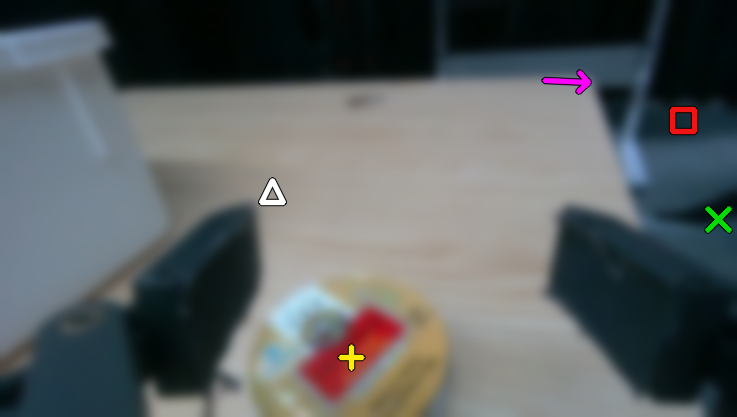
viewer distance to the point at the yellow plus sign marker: 13cm
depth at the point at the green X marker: 115cm
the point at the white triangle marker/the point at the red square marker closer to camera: the point at the white triangle marker
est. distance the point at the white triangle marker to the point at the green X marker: 143cm
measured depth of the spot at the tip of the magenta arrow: 42cm
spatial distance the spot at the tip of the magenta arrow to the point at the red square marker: 191cm
